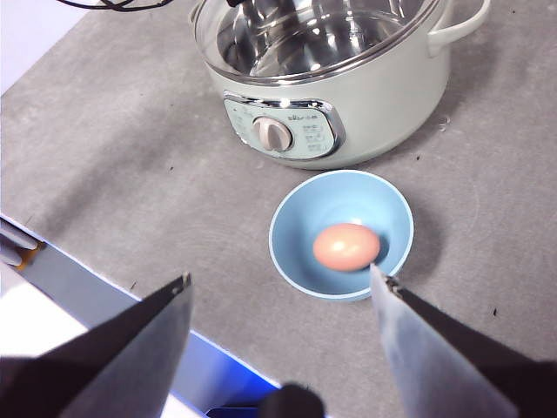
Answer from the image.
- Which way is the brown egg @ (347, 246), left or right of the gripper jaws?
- right
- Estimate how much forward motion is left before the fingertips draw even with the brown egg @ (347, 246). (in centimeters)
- 18.4 centimeters
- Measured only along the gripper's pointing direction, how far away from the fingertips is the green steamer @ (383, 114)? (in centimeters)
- 24.1 centimeters
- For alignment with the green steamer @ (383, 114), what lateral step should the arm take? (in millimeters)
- right 88 millimeters
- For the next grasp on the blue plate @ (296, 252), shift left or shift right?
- right
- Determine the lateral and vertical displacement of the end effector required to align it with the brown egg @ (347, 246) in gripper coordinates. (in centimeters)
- right 5.4 centimeters, then down 8.0 centimeters
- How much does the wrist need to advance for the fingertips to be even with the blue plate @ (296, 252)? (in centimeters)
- 20.4 centimeters
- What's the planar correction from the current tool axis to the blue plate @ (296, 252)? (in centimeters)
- right 1.1 centimeters, then down 9.6 centimeters
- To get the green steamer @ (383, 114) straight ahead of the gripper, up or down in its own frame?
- up
